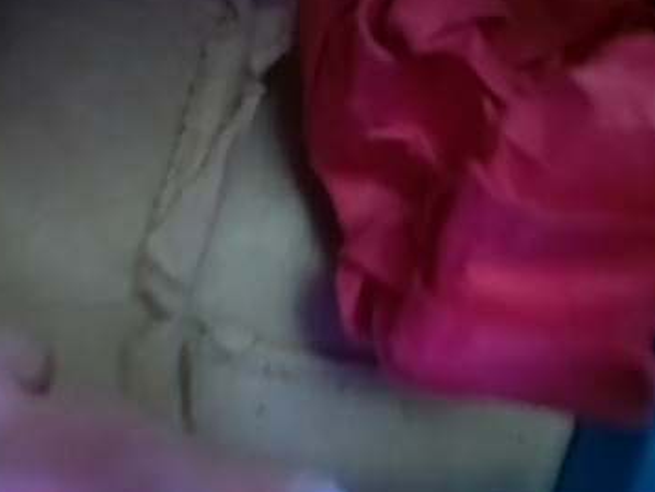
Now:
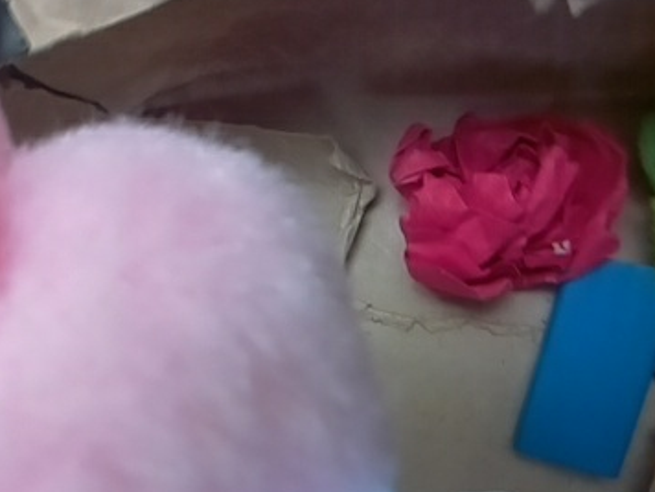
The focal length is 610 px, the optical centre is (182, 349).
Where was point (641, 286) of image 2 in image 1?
out of view
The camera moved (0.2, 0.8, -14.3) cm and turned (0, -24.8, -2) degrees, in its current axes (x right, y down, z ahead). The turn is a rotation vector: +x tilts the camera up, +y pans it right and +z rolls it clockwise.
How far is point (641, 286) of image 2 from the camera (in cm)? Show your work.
In image 1: out of view, so can't triangulate
Depth by eye ≈ 14.8 cm
